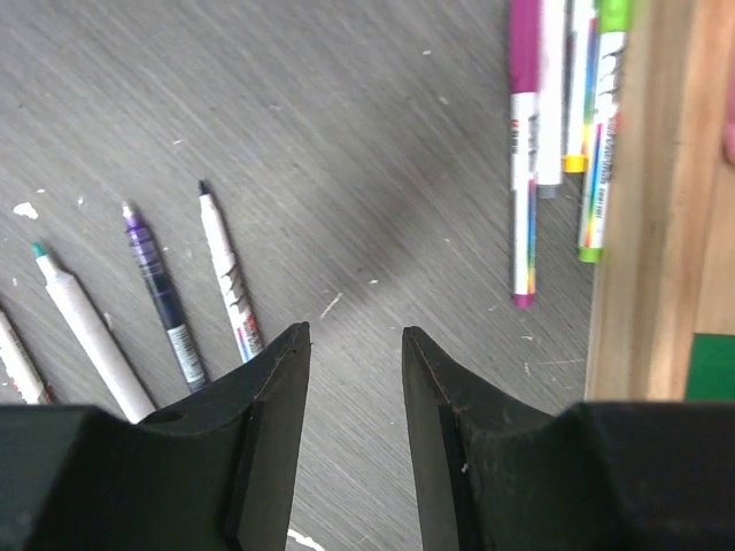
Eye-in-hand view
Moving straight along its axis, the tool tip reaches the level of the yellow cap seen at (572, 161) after 8.9 centimeters.
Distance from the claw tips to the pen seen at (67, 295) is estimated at 15.6 centimeters.
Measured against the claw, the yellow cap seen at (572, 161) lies right.
